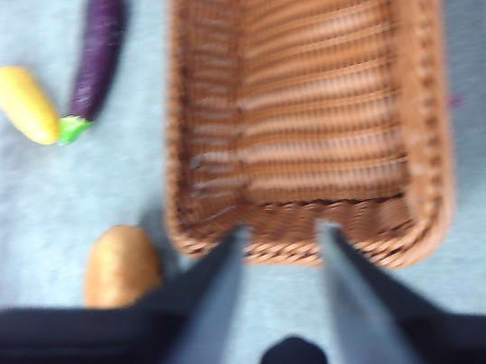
If a crop mistakenly cut the yellow bumpy corn cob out of the photo, which half was kept, right or left?

Right.

If the gripper swept sideways toward the yellow bumpy corn cob, which of its sides, right or left, would the gripper reach last, as seen from the camera?

Left.

